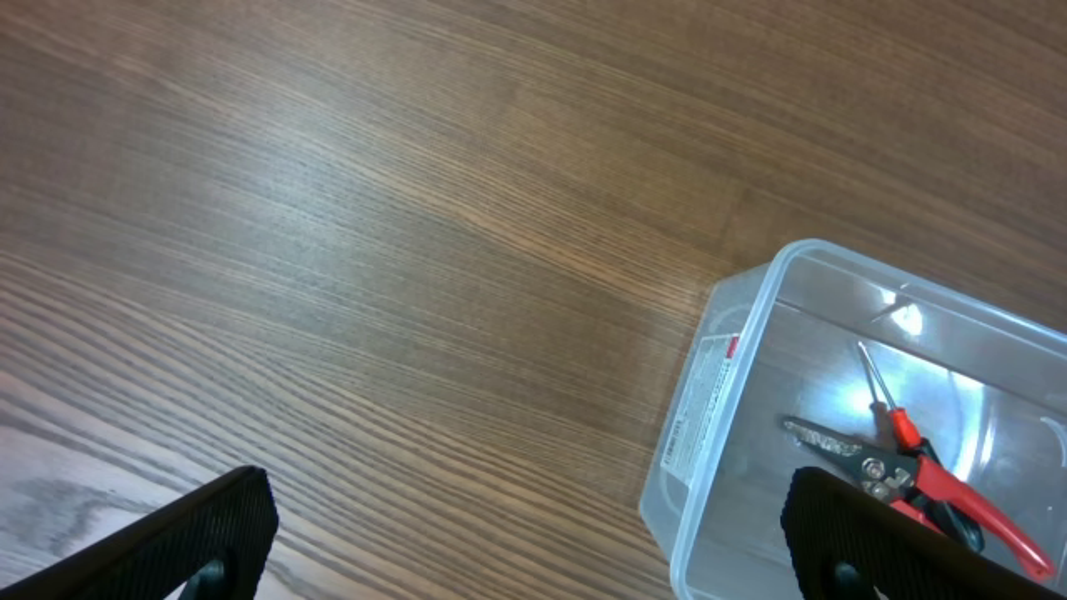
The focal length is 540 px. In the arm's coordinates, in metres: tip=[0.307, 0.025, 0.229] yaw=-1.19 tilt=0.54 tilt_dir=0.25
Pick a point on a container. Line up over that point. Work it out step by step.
Container: pixel (972, 364)
Spot straight below the gripper: (500, 384)
Offset right in the picture ≈ 0.314 m
Offset up in the picture ≈ 0.015 m
Picture right, in the arm's axes = (cos(yaw), sin(yaw)) = (cos(-1.19), sin(-1.19)) = (0.372, -0.928)
Picture up, in the arm's axes = (-sin(yaw), cos(yaw)) = (0.928, 0.372)
Move = offset right × picture right + offset up × picture up = 0.314 × (0.372, -0.928) + 0.015 × (0.928, 0.372) = (0.131, -0.286) m
New position = tip + move = (0.307, 0.025) + (0.131, -0.286) = (0.438, -0.261) m
Distance to move = √(0.131² + (-0.286)²) = 0.315 m
Lined up before moving (within 0.02 m)? 0.315 ≥ 0.02, so no
